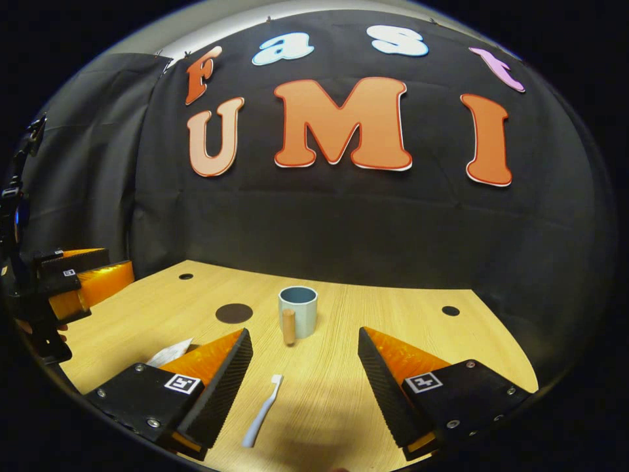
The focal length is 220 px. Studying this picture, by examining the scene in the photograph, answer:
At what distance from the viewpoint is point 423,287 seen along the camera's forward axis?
55.6 centimetres

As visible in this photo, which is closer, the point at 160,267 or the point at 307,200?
the point at 307,200

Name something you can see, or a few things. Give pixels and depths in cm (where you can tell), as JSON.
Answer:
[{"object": "coaster", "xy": [234, 313], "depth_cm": 44.5}, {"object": "white toothbrush", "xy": [263, 409]}, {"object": "cup", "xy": [298, 311], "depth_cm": 34.0}, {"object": "desktop", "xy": [341, 393], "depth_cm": 22.9}, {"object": "toothpaste", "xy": [170, 353]}]

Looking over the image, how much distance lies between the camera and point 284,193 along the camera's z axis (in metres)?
0.561

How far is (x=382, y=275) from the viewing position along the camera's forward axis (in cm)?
57.5

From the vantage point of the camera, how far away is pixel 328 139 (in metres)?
0.471

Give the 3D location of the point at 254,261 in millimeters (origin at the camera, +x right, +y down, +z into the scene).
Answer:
(-199, 95, 673)

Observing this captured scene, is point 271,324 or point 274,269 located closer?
point 271,324

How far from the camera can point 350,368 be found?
0.286 meters

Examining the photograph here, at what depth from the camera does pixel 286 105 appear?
0.460 meters

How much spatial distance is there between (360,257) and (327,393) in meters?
0.410

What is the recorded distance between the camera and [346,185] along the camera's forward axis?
0.507 metres

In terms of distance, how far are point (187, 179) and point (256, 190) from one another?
31.8cm

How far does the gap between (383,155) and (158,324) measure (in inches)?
27.51

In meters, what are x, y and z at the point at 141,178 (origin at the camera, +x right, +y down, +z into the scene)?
(-0.679, -0.268, 0.590)

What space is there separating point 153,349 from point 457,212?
78.1cm

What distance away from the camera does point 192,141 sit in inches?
23.17

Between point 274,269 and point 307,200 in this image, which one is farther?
point 274,269
